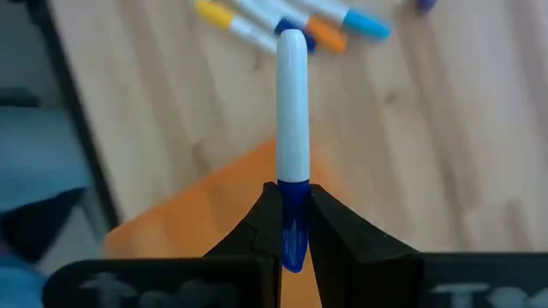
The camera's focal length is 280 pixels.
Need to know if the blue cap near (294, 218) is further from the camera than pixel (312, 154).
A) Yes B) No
B)
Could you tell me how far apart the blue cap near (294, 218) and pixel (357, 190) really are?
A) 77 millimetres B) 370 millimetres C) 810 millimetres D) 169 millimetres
D)
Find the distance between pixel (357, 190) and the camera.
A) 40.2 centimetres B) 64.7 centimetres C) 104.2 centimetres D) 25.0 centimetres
D)
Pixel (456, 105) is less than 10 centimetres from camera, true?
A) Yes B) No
B)
